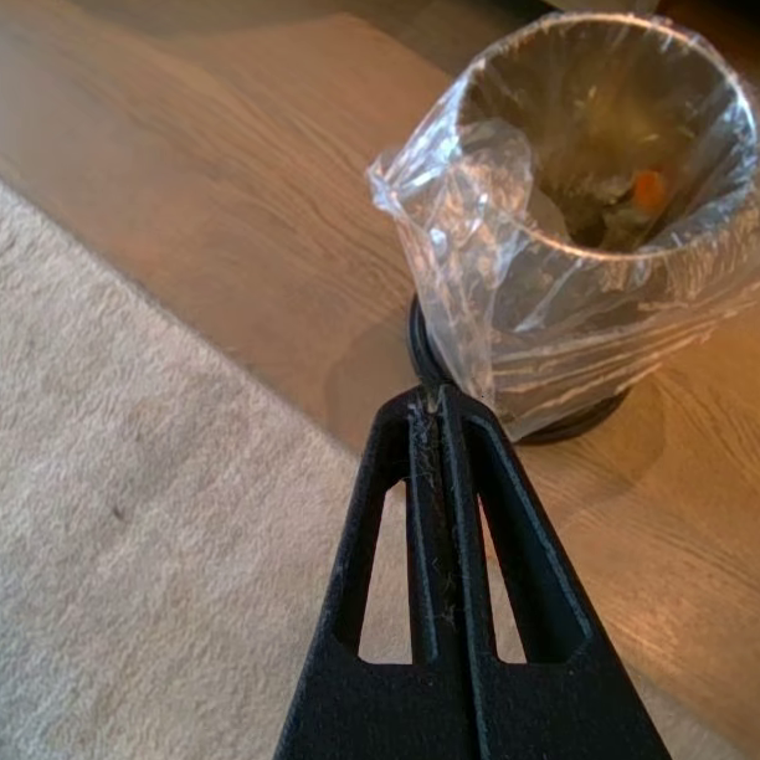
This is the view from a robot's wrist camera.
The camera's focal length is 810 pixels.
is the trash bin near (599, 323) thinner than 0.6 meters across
Yes.

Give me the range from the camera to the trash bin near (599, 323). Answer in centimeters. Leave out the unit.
51.5

